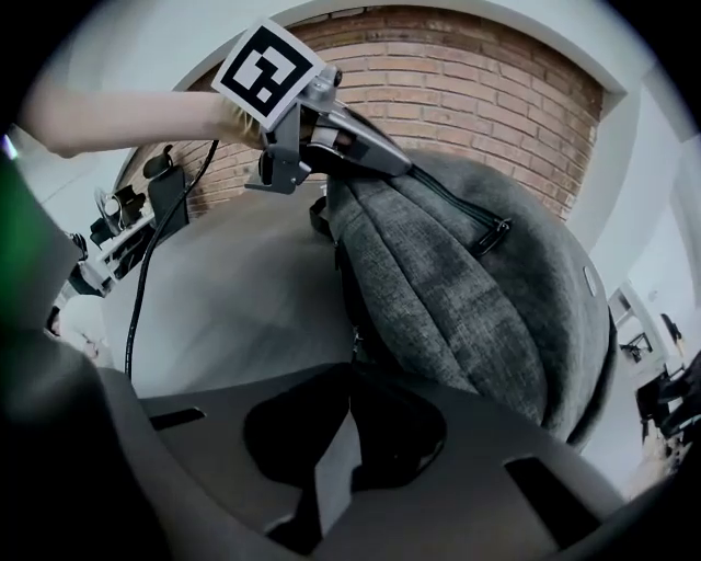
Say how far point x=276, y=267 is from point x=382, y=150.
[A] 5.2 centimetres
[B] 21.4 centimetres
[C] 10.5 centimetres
B

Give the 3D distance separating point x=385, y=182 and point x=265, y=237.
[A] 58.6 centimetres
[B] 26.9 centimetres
B

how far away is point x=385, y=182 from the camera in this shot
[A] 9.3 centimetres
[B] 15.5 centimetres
B

